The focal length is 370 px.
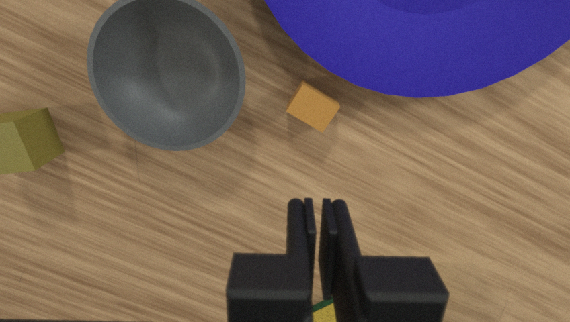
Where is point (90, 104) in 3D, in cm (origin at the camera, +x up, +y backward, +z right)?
(3.4, -22.0, -11.7)

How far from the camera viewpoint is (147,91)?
0.689ft

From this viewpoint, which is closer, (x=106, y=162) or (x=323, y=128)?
(x=323, y=128)

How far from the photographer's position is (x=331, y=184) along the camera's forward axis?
0.774ft

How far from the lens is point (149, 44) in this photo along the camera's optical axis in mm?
201

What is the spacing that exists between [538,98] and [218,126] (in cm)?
18.2

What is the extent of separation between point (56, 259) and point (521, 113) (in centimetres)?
32.5

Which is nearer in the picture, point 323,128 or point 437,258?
point 323,128

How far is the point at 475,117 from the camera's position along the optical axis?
0.216 m

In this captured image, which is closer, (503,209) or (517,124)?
(517,124)

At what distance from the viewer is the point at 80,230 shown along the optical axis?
0.257m

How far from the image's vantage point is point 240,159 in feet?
0.759

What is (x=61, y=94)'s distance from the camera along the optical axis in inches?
8.58

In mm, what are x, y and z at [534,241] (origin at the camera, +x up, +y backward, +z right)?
(-55, -249, 169)

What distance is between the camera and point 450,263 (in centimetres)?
25.8

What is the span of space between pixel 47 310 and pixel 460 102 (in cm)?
33.5

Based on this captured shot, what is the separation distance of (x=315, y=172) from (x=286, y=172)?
19 mm
